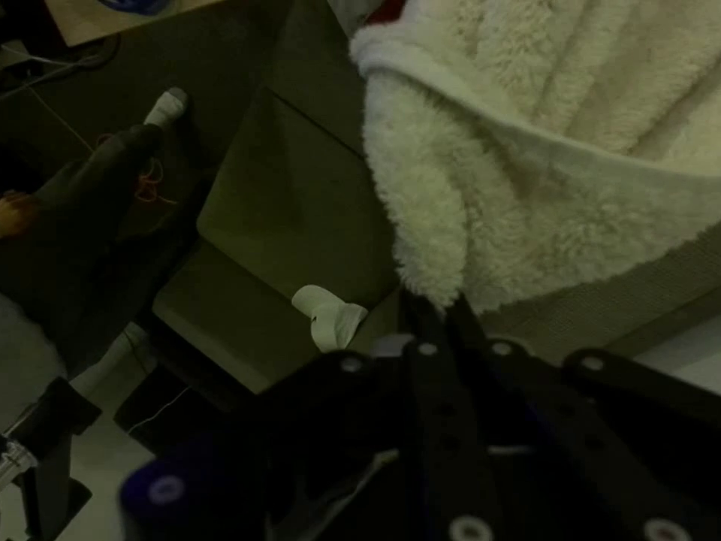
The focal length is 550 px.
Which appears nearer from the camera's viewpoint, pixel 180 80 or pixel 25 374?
pixel 25 374

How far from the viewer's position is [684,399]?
0.363 feet

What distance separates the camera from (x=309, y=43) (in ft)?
3.571

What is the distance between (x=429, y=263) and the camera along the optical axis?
0.497ft

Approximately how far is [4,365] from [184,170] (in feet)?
4.052

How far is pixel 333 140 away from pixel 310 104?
3.48 inches

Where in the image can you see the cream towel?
[528, 179]

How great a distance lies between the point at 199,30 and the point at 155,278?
2.673 ft

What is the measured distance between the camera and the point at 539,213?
0.513 ft

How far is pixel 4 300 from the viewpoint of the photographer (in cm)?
103.7

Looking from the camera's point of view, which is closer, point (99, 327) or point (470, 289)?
point (470, 289)

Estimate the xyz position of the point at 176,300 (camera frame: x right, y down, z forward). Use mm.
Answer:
(-507, 84, 1498)

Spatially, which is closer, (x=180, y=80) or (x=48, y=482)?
(x=48, y=482)

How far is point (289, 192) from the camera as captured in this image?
4.377 feet

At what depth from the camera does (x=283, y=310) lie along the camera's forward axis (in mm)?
1574

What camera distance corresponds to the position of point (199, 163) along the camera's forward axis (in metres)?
2.053

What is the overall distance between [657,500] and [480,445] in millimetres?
25

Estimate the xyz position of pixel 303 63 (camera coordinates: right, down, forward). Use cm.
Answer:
(-11.8, -42.2, 112.1)
